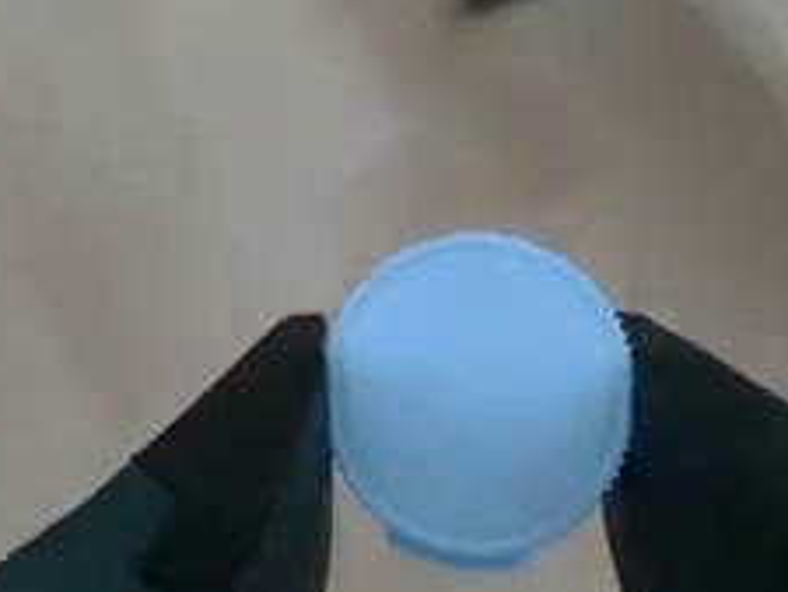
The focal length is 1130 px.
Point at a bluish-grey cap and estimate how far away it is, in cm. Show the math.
Position in the image: (474, 394)
Edge pixels: (479, 232), (479, 565)
Size in pixels = 565 - 232 = 333 px
True size ≈ 2.7 cm
Depth = focal length × true size / size in pixels = 1130 × 2.7 / 333 = 9.2 cm
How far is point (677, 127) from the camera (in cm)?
38.2
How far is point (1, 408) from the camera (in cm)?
36.9
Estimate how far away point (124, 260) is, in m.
0.381
